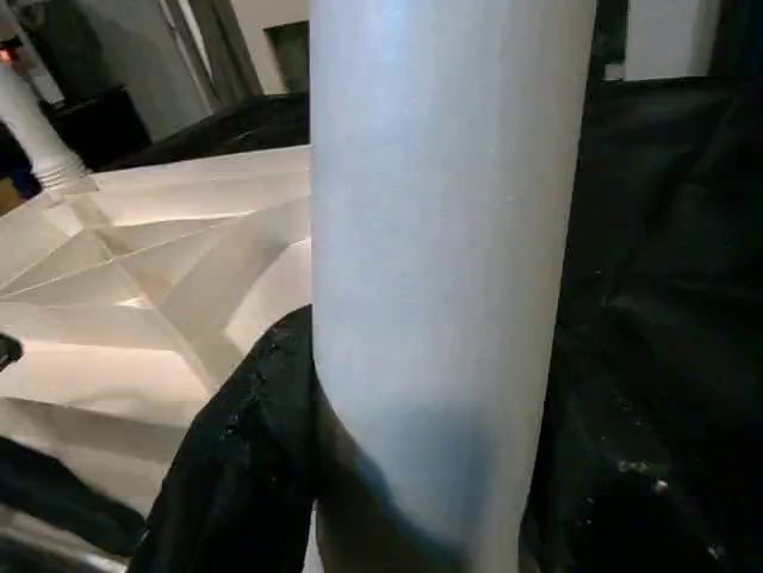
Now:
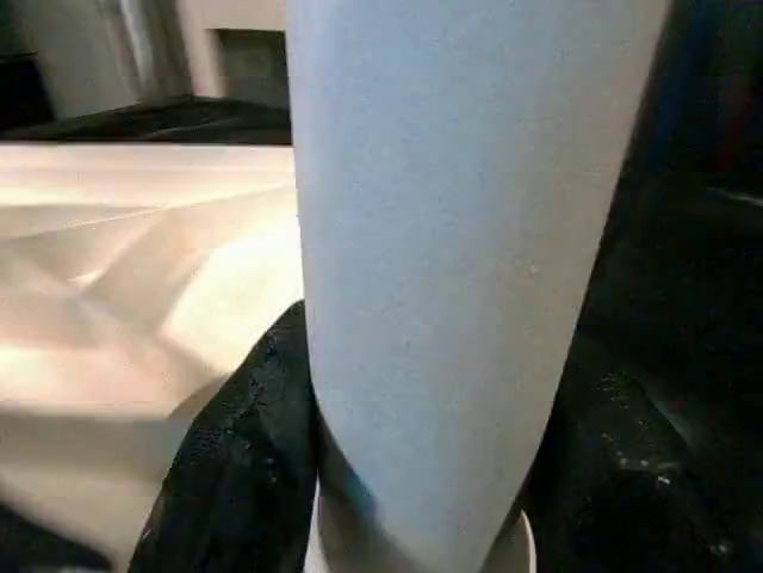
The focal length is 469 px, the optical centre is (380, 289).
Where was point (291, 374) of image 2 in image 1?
on the gripper
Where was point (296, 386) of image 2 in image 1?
on the gripper
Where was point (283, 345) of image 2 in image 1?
on the gripper
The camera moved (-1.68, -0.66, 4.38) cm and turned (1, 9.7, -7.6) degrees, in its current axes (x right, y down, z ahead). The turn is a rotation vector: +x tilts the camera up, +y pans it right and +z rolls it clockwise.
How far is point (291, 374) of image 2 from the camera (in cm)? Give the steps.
Same point in image 1: it moves with the camera, so can't triangulate
Depth by eye ≈ 7.0 cm
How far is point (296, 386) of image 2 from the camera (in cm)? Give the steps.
Same point in image 1: it moves with the camera, so can't triangulate
Depth by eye ≈ 6.8 cm
